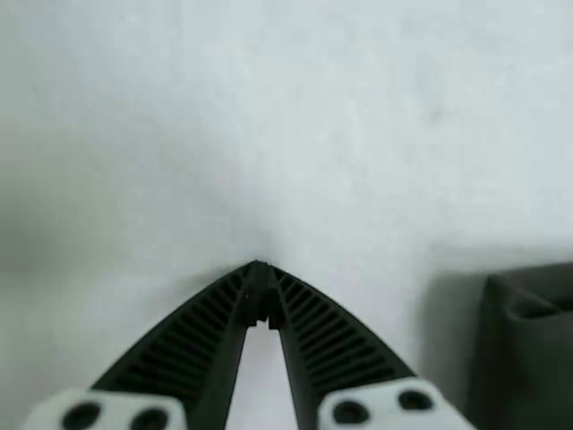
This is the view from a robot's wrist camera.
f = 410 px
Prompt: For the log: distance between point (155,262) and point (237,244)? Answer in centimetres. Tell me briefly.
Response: The segment joining point (155,262) and point (237,244) has a length of 2.8 centimetres.

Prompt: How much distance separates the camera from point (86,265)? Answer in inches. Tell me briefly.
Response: In this image, the depth of point (86,265) is roughly 5.2 inches.

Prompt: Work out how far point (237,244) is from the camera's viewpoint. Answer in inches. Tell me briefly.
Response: Point (237,244) sits 5.3 inches from the camera.

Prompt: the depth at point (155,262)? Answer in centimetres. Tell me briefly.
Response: The estimated depth of point (155,262) from the camera is 13.4 centimetres.

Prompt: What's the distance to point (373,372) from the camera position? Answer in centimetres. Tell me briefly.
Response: The depth of point (373,372) is 8.3 centimetres.

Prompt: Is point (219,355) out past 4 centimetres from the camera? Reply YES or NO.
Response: YES

